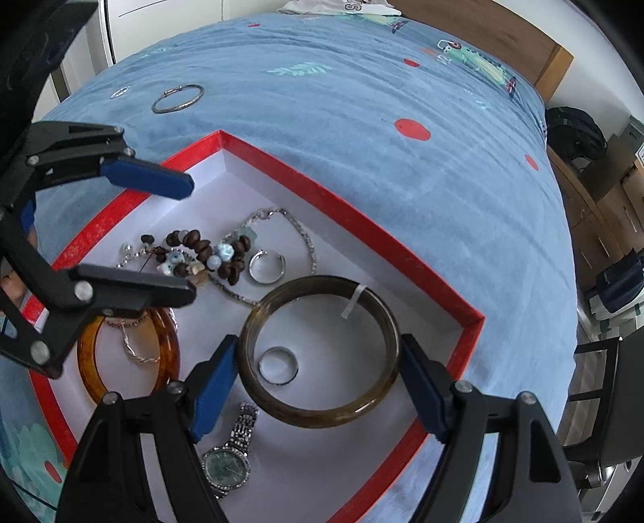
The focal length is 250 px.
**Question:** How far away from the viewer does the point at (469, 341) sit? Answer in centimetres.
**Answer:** 9.7

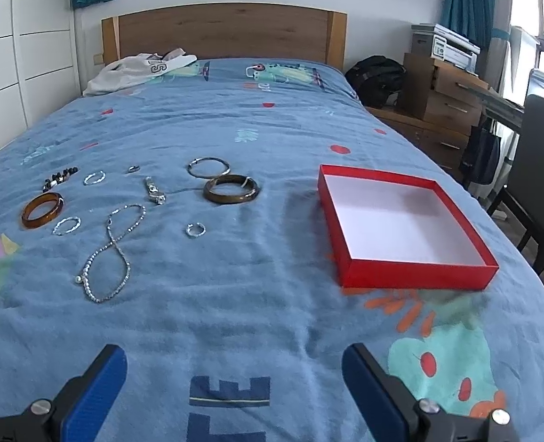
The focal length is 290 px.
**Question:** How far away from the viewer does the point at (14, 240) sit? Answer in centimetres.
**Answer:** 28.7

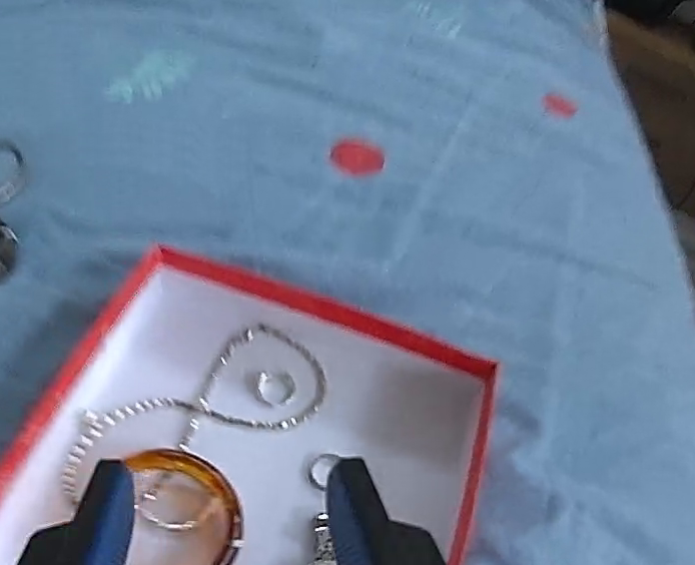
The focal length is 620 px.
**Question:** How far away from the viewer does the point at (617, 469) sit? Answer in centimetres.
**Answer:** 34.1

